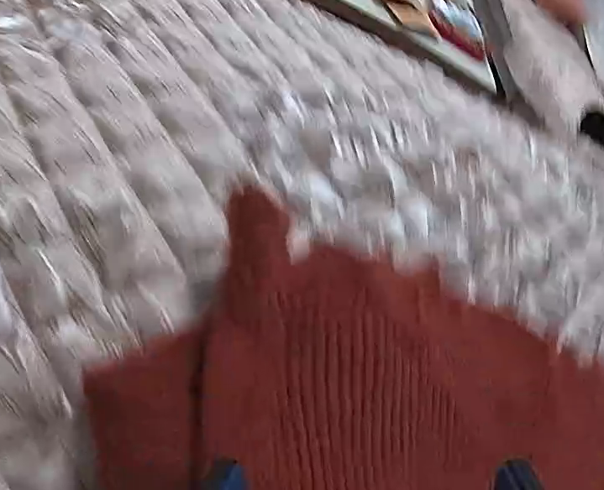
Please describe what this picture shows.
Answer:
A rust-red ribbed knit item lies on a pale, textured, quilted-looking cover, with two dark gripper tips at the bottom edge and a few blurry objects in the upper right.
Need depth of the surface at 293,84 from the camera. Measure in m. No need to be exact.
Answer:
roughly 0.28 m
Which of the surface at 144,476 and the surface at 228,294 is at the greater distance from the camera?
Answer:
the surface at 228,294
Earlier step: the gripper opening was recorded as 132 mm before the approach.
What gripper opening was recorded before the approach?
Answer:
132 mm
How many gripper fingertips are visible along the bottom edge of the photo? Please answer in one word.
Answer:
Two
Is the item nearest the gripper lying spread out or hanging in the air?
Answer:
It is lying spread out on the surface beneath it.
